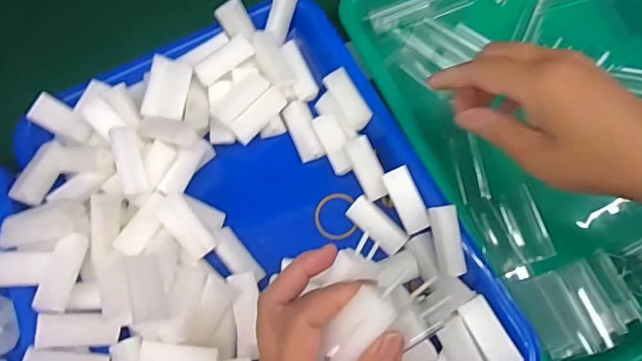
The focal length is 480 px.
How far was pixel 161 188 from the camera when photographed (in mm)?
328

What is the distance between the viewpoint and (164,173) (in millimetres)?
330

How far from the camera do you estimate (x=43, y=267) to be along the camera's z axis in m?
0.295

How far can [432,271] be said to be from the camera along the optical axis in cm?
32.8

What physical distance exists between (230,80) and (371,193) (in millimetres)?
133

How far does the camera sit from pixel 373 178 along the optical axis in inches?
13.41

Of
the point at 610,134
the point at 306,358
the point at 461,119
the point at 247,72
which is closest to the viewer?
the point at 306,358

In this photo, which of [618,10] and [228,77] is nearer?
[228,77]

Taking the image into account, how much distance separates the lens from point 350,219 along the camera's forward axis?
13.80 inches

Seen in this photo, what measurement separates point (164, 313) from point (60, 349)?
2.99 inches

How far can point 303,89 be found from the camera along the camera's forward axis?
372mm

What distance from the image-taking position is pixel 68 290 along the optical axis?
29.6cm

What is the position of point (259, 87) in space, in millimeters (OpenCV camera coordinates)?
(-45, -68, 354)

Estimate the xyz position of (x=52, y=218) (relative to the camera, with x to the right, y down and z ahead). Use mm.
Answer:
(-165, 23, 297)

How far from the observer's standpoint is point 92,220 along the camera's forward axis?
0.303 m

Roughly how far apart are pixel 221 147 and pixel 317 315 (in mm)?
186

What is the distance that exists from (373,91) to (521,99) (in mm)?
124

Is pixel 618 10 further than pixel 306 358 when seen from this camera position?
Yes

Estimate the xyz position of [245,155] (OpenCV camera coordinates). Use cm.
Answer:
(-5.8, -1.9, 37.0)

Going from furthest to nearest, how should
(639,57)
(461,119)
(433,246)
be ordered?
1. (639,57)
2. (433,246)
3. (461,119)

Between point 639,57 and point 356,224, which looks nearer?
point 356,224

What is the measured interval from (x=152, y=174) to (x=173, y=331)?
10.6 cm

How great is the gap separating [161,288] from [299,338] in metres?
0.113
